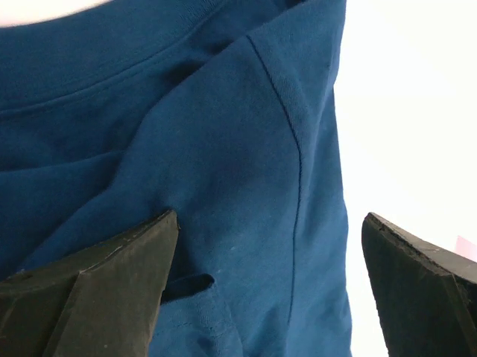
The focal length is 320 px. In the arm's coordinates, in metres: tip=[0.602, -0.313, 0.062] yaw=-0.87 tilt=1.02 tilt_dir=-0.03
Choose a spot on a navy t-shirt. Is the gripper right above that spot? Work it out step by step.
Navy t-shirt: pixel (135, 108)
Going straight down, the gripper lands at: (243, 213)
Offset right in the picture ≈ -0.041 m
Offset up in the picture ≈ 0.050 m
Picture right, in the arm's axes = (cos(yaw), sin(yaw)) = (cos(-0.87), sin(-0.87)) = (0.645, -0.764)
Picture up, in the arm's axes = (-sin(yaw), cos(yaw)) = (0.764, 0.645)
Move = offset right × picture right + offset up × picture up = -0.041 × (0.645, -0.764) + 0.050 × (0.764, 0.645) = (0.012, 0.064) m
Target = tip + move = (0.602, -0.313) + (0.012, 0.064) = (0.614, -0.249) m
Distance to move = √(0.012² + 0.064²) = 0.065 m
Lined up (within 0.02 m)? 0.065 ≥ 0.02, so no
